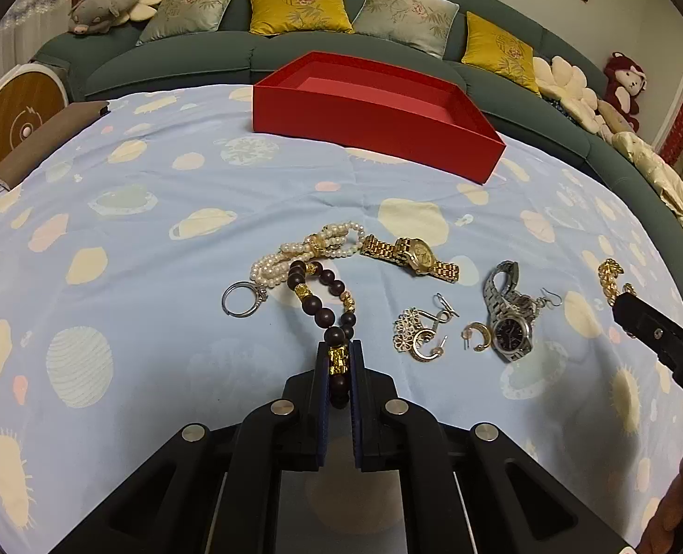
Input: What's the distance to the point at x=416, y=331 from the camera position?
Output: 148 millimetres
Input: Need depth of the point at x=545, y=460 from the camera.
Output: 108 millimetres
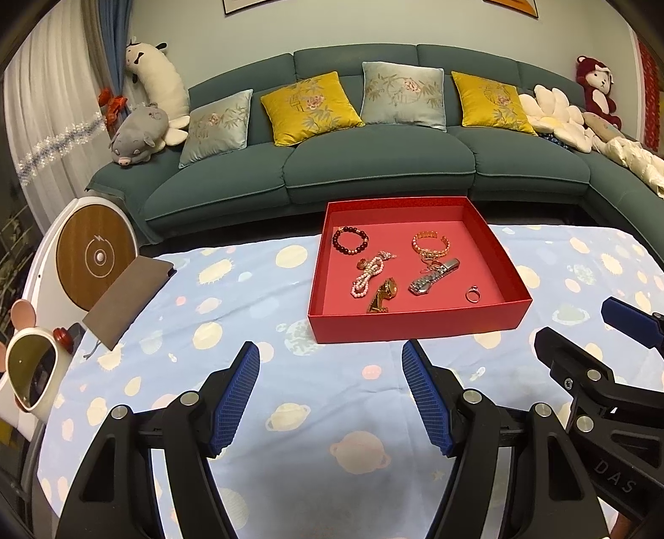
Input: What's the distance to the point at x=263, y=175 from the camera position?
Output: 897 millimetres
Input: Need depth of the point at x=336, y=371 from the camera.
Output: 253 millimetres
